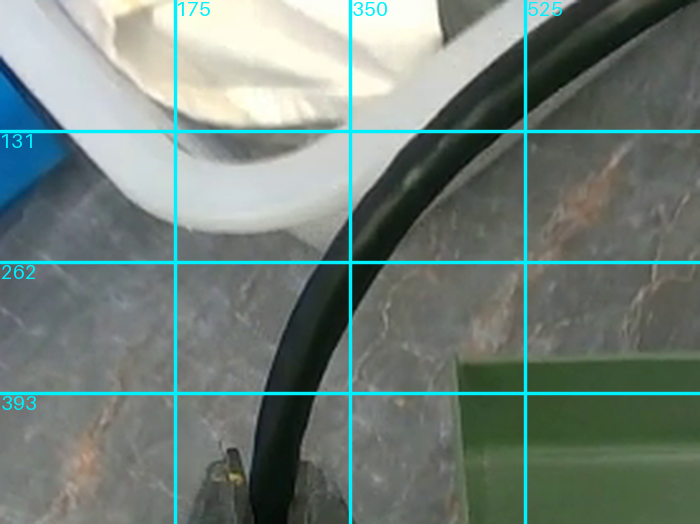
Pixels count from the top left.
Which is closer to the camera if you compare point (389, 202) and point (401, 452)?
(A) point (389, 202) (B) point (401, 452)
(A)
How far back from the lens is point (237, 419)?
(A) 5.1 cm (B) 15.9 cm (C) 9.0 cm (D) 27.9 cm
(D)
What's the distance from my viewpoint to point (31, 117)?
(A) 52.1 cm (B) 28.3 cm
(B)
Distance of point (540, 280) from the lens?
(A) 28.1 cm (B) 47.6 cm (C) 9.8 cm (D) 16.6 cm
(A)
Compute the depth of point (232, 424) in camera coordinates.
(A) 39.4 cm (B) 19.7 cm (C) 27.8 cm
(C)
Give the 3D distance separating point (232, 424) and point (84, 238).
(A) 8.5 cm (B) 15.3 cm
(A)
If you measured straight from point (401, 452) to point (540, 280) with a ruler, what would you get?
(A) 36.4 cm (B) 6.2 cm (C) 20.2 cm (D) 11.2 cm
(B)
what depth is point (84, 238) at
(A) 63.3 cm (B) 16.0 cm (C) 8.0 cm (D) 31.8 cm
(D)
